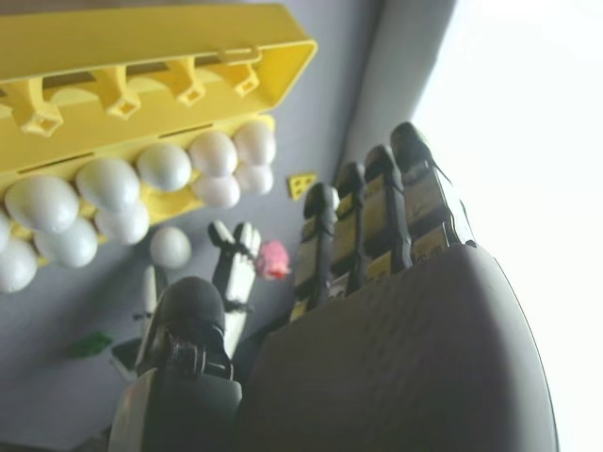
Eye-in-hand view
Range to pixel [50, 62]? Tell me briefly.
13.0 centimetres, roughly.

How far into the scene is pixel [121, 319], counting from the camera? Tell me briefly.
Looks like 38.6 centimetres.

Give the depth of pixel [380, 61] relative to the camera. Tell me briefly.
Somewhere near 34.2 centimetres.

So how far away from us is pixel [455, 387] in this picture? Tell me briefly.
Somewhere near 5.3 centimetres.

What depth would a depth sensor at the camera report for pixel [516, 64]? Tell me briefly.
Approximately 23.6 centimetres.

